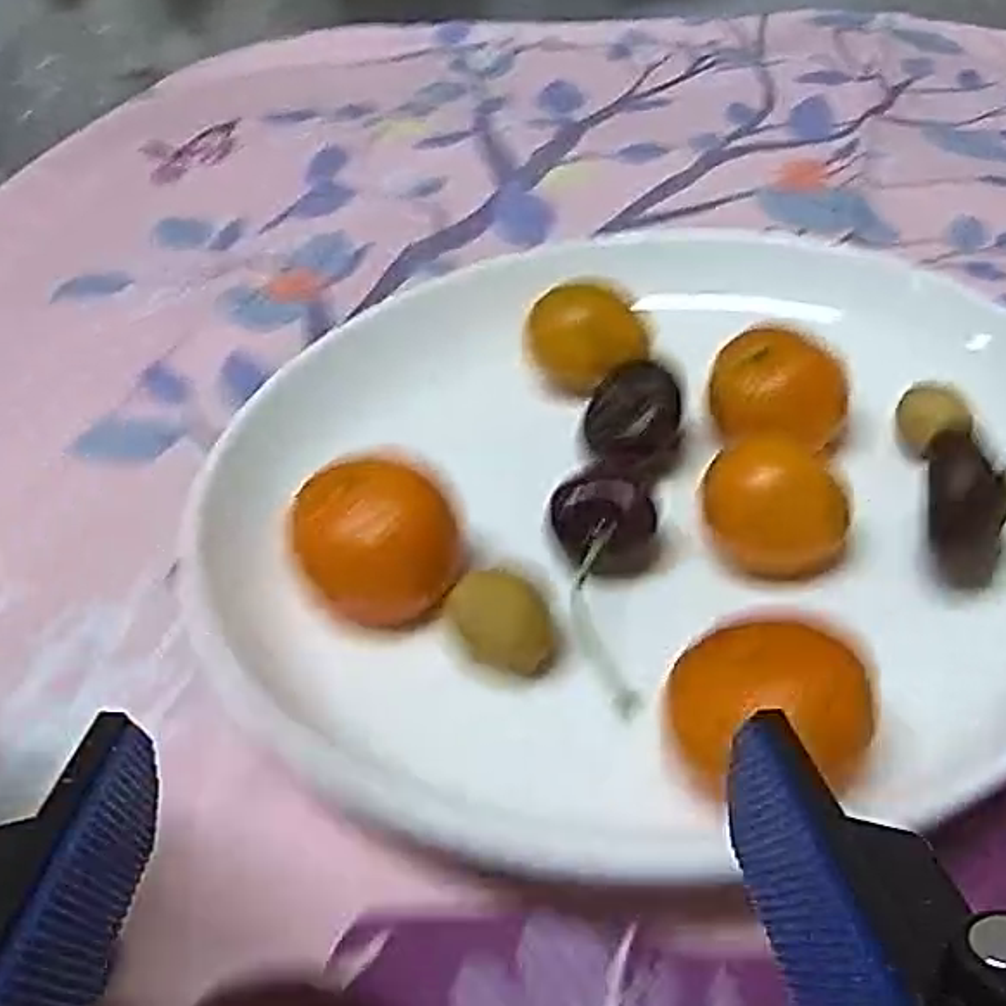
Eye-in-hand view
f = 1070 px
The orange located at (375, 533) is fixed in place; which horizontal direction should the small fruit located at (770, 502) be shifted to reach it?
left
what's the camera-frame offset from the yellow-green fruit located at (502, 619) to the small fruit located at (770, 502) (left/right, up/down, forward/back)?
right: 0.066 metres, up: 0.026 metres, forward: 0.009 metres
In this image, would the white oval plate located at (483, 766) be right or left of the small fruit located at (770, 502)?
left
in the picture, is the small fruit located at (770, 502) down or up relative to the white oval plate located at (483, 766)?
up
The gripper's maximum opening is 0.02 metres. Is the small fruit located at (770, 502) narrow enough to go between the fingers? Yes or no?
no
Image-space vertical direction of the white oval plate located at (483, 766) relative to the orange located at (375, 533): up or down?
down
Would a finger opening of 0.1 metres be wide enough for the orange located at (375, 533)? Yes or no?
yes
